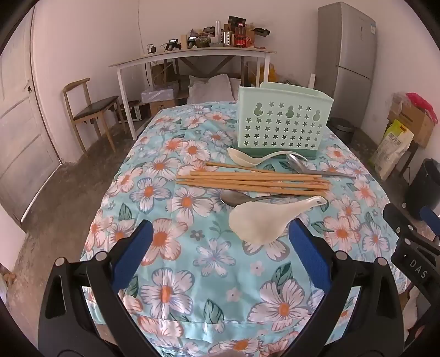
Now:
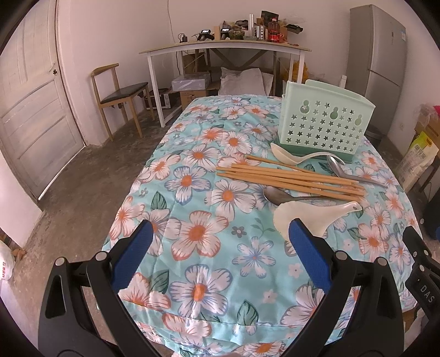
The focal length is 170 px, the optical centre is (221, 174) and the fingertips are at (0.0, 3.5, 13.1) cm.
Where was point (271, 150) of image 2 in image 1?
[229, 154]
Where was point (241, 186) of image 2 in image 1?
[199, 192]
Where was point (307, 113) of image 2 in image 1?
[261, 114]
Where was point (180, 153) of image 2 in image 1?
[143, 165]
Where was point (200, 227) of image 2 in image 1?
[162, 233]
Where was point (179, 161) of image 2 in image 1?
[142, 173]
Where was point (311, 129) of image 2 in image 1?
[267, 130]
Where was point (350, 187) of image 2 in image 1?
[313, 182]
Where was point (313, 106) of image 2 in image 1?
[267, 107]
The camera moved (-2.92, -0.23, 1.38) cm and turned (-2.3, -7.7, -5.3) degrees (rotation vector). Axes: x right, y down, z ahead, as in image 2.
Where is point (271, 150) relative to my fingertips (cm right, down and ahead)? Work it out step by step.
In image 1: (229, 154)
Lens distortion: too large to triangulate
Depth by eye ≈ 28.0 cm
Right of the camera ≈ 8.7 cm
Down from the camera ≈ -4.2 cm
Offset = (right, down, depth) - fingertips = (8.7, -4.2, 28.0) - (0.0, 3.5, 13.1) = (8.7, -7.7, 14.9) cm
Would the fingertips close on that exact spot? no
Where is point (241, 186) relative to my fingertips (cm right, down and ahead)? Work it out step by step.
In image 1: (199, 192)
Lens distortion: small
Without the rotation = (199, 192) rotated by (2.3, 7.7, 5.3) degrees = (221, 184)
Parallax in x = 221 - 241 = -20 px
Pixels from centre = 221 - 221 = 0 px
Depth = (focal length × move right - pixels from centre × move ahead) / parallax = (170 × (-2.92) - 0 × 1.38) / (-20) = (-496.4 - 0) / (-20) = -496.4 / (-20) = 24.8 cm
Right of the camera = (x - centre x) × depth / focal length = (241 - 221) × 24.8 / 170 = 2.9 cm
Down from the camera = (y - centre y) × depth / focal length = (186 - 174) × 24.8 / 170 = 1.8 cm
Offset = (right, down, depth) - fingertips = (2.9, 1.8, 24.8) - (0.0, 3.5, 13.1) = (2.9, -1.7, 11.7) cm
Would the fingertips close on that exact spot? no
